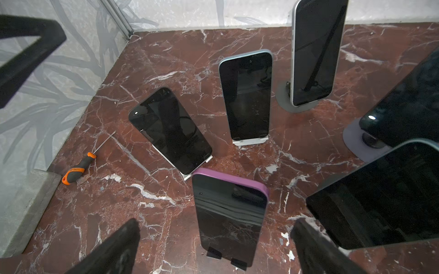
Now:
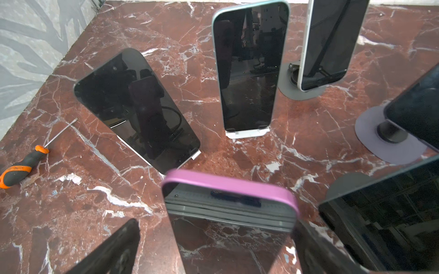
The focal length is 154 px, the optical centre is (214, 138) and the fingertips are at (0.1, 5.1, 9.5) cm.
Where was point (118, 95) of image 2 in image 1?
[150, 114]
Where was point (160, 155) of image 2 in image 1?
[180, 158]
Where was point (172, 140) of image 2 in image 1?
[188, 146]
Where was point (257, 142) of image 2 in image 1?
[259, 148]
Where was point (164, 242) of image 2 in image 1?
[185, 227]
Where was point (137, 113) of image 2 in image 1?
[163, 127]
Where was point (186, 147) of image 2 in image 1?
[201, 153]
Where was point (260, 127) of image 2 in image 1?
[261, 136]
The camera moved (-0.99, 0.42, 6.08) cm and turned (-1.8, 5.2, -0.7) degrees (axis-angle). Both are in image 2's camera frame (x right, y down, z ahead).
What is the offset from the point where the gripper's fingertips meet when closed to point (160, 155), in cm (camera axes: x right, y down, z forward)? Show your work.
Match in image 1: (180, 158)
Lens distortion: small
With the camera's turn undone = (180, 158) rotated by (1.8, -5.2, 0.7) degrees = (165, 153)
Shift in x = 165 − 160 = 5 px, too small to triangulate
Depth by eye ≈ 20.9 cm
Right of the camera = (x − centre x) × depth ÷ focal length = (160 − 214) × 20.9 ÷ 154 = -7.3 cm
Down from the camera = (y − centre y) × depth ÷ focal length = (155 − 138) × 20.9 ÷ 154 = 2.3 cm
Offset = (right, down, depth) − fingertips = (-7.3, 2.3, 20.9) − (0.1, 5.1, 9.5) = (-7.4, -2.8, 11.4) cm
Between the fingers? no
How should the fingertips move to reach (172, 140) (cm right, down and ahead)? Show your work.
Match in image 1: (188, 146)
Lens distortion: small
With the camera's turn undone = (188, 146) rotated by (1.8, -5.2, 0.7) degrees = (173, 141)
Shift in x = 173 − 172 = 1 px, too small to triangulate
Depth by eye ≈ 20.8 cm
Right of the camera = (x − centre x) × depth ÷ focal length = (172 − 214) × 20.8 ÷ 154 = -5.7 cm
Down from the camera = (y − centre y) × depth ÷ focal length = (140 − 138) × 20.8 ÷ 154 = 0.3 cm
Offset = (right, down, depth) − fingertips = (-5.7, 0.3, 20.8) − (0.1, 5.1, 9.5) = (-5.8, -4.8, 11.3) cm
Between the fingers? no
